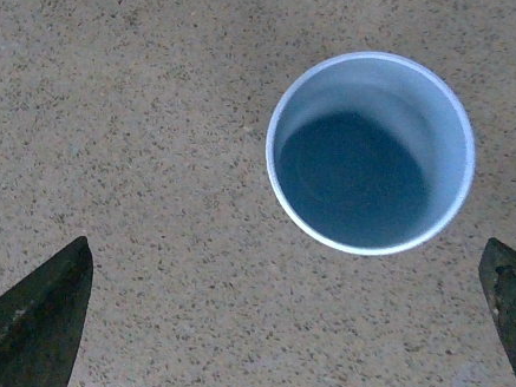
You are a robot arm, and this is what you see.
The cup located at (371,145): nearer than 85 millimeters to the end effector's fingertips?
nope
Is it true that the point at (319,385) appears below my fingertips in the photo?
yep
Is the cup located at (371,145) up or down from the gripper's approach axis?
down
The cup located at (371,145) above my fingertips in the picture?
yep
